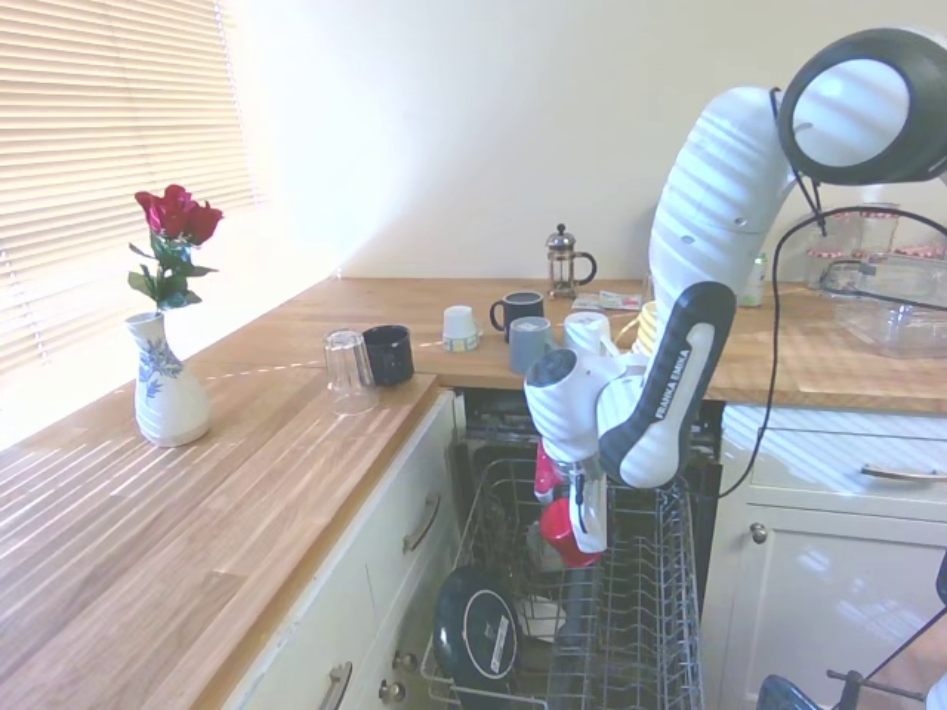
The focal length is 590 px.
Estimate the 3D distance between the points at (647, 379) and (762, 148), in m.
0.25
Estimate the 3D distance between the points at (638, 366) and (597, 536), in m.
0.23
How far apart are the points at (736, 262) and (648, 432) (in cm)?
19.6
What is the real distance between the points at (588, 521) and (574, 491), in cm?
4.0
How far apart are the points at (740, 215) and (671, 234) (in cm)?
6.6
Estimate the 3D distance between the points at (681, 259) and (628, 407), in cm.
17.9
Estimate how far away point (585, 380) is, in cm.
72.0
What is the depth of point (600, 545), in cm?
77.5
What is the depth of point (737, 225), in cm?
55.9
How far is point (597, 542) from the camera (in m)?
0.77
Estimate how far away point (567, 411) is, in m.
0.72
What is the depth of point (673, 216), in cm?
58.8
